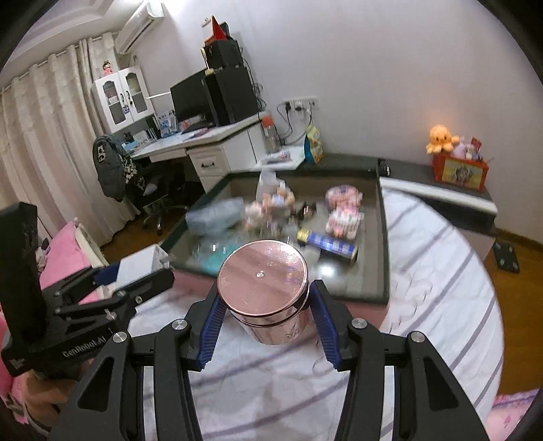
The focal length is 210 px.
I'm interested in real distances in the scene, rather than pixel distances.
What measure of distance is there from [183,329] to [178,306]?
0.666 ft

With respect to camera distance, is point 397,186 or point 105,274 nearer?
point 105,274

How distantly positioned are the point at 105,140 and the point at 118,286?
183.7cm

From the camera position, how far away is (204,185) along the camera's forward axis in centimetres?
131.5

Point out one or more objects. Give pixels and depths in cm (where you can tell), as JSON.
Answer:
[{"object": "clear lidded case", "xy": [214, 217]}, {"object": "office chair", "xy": [149, 190], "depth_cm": 158.7}, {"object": "white striped cloth", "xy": [441, 288], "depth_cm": 17.1}, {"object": "large dark-rimmed box", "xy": [382, 237], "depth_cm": 19.9}, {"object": "rose-gold round tin", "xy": [268, 292], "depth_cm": 9.3}, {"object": "blue tube", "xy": [328, 244], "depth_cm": 24.2}]

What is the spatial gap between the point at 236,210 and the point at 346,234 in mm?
173

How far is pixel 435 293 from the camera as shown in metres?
0.17

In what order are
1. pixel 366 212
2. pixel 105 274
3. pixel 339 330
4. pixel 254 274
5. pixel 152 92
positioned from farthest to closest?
pixel 152 92
pixel 366 212
pixel 105 274
pixel 254 274
pixel 339 330

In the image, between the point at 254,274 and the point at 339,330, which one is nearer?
the point at 339,330

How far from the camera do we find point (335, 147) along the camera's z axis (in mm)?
1248

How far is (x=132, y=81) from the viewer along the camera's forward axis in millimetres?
1495

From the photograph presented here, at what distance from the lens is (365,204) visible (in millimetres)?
311

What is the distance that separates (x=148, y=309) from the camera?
0.25 metres

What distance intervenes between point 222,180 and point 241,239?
0.486 ft

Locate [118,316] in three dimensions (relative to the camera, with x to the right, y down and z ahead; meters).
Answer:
(-0.090, 0.051, 0.095)

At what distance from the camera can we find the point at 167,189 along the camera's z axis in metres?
1.69

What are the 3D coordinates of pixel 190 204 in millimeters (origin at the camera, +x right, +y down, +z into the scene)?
(-771, -280, 1983)

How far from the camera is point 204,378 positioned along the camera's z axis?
0.17m
